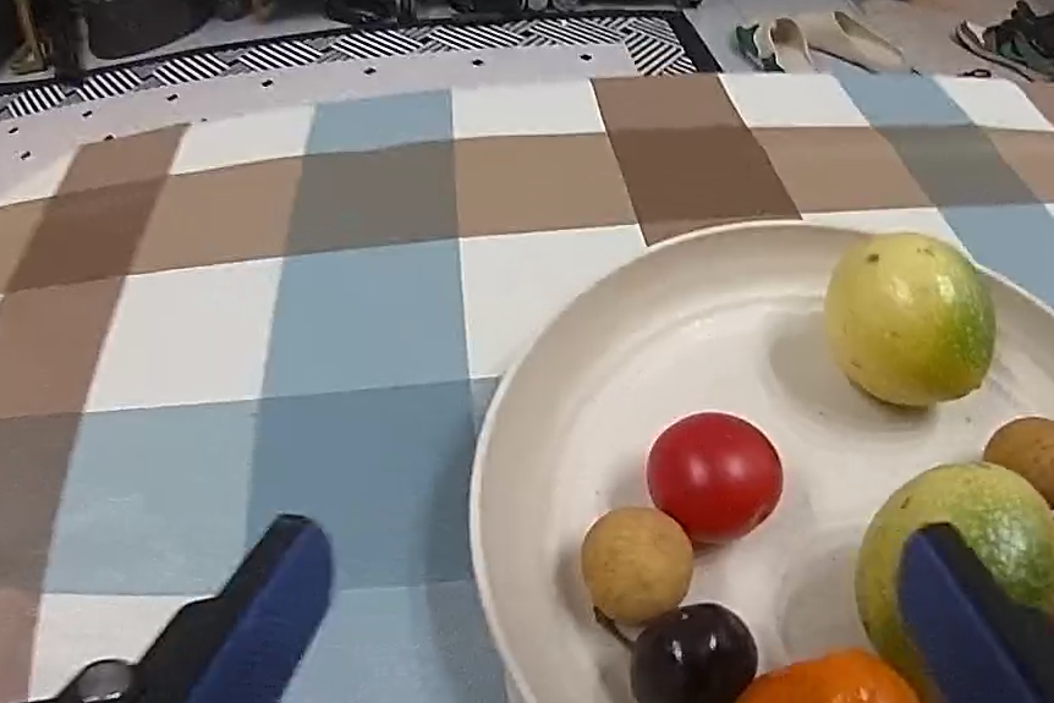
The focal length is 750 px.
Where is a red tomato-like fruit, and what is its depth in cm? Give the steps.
Location: (715, 477)
Opposite edges: (665, 427), (761, 523)
Apparent size = √((761 − 665)² + (523 − 427)²) = 136 px
Physical size ≈ 3.3 cm
Distance from the camera = focal length × physical size / apparent size = 750 × 3.3 / 136 = 18.2 cm
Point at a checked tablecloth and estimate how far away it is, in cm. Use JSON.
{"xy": [269, 334], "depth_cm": 23.4}
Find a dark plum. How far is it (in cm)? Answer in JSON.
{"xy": [693, 664], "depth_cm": 14.2}
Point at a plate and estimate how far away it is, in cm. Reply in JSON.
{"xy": [514, 530], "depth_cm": 17.2}
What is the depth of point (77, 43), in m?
1.494
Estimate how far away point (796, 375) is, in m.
0.228
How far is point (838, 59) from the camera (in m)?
1.452
